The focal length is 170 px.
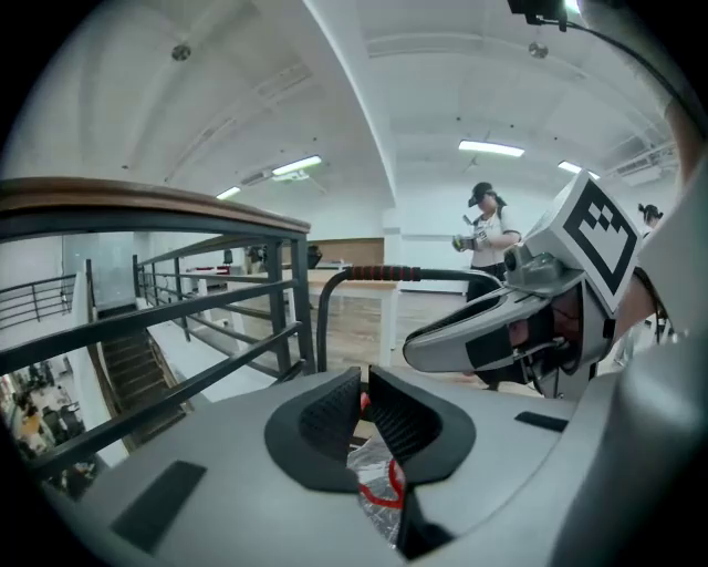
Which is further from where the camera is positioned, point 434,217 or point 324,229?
point 324,229

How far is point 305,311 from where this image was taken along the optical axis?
2.311 ft

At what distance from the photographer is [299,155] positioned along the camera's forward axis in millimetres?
3253

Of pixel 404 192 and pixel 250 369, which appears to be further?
pixel 404 192

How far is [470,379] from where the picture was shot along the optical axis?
1.032 m

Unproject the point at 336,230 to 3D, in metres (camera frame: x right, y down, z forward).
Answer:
(-0.560, -1.449, 4.558)

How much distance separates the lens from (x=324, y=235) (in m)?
4.688

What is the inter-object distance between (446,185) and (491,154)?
1.313m

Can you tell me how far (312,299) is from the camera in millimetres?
3598

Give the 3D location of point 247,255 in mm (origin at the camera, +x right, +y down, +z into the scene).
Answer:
(-3779, -952, 5177)

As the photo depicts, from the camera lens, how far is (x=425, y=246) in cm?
403.1

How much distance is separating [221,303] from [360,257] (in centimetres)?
429.4

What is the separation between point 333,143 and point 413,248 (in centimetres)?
304.7

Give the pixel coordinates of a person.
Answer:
(486,239)

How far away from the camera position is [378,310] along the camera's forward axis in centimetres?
282.7

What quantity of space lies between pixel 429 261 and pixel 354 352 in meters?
3.356

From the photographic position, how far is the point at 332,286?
47.5 cm

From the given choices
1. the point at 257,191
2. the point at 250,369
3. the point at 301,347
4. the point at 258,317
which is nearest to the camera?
the point at 301,347
